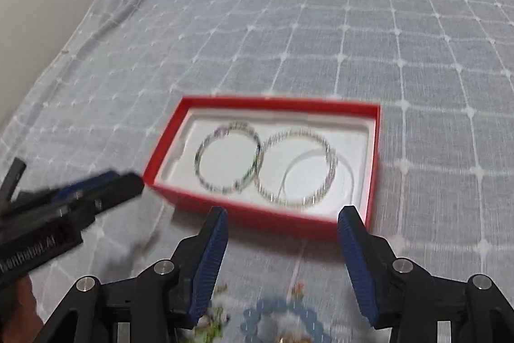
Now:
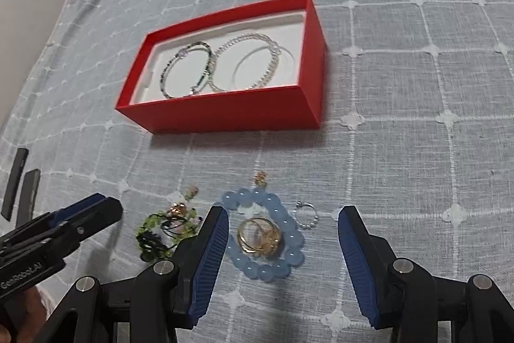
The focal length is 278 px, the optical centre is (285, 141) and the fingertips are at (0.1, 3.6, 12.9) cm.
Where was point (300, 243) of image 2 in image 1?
out of view
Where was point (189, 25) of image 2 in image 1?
[234, 100]
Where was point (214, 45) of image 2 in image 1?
[263, 133]
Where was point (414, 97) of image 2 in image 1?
[456, 225]
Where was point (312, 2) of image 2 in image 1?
[378, 113]
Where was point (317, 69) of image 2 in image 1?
[372, 188]
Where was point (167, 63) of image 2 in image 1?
[204, 138]
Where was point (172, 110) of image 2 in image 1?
[211, 205]
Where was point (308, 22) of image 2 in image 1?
[375, 140]
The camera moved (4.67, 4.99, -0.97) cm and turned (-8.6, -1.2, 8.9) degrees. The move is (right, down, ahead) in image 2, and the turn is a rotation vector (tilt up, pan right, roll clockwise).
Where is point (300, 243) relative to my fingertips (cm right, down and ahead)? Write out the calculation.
Match in image 1: out of view, so can't triangulate
Depth by eye ≈ 17.5 cm
Right of the camera ≈ 1.0 cm
Down from the camera ≈ 6.7 cm
From the fingertips = (right, down, depth) - fingertips = (1.0, 6.7, 17.5) - (0.1, 3.6, 12.9) = (0.9, 3.1, 4.6) cm
Between the fingers? no
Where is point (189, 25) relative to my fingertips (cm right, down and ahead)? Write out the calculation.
Match in image 1: (234, 100)
Lens distortion: too large to triangulate
Depth by eye ≈ 24.2 cm
Right of the camera ≈ -9.4 cm
Down from the camera ≈ -11.4 cm
From the fingertips = (right, down, depth) - fingertips = (-9.4, -11.4, 24.2) - (0.1, 3.6, 12.9) = (-9.5, -15.0, 11.3) cm
Between the fingers? no
